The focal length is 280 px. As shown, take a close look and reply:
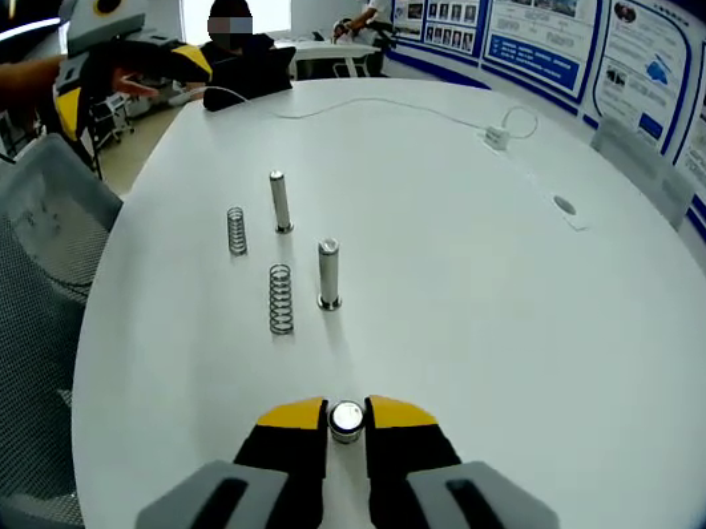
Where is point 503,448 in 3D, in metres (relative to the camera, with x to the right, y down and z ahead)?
(0.095, 0.115, 0.129)

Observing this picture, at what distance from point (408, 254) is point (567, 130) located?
0.925m

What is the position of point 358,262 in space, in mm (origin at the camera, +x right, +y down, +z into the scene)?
(4, -2, 225)

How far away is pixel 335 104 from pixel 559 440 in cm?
61.9

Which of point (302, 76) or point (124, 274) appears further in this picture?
point (302, 76)

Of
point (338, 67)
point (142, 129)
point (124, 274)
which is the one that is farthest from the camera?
point (142, 129)

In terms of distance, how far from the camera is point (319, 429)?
0.076 meters

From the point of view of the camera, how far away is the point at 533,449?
12.6cm

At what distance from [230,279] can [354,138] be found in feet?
0.937

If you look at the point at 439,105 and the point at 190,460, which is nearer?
the point at 190,460

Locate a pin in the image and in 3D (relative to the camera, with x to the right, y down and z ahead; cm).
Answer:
[346, 420], at (-0.3, 6.7, 10.7)

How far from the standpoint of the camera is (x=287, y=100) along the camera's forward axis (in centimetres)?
53.4

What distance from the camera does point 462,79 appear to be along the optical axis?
7.902ft

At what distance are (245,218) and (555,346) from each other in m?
0.302

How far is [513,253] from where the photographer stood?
0.244 meters

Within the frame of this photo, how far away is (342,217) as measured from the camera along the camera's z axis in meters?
0.263

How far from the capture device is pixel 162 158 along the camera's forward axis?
0.358m

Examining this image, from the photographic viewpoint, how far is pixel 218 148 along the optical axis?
1.212ft
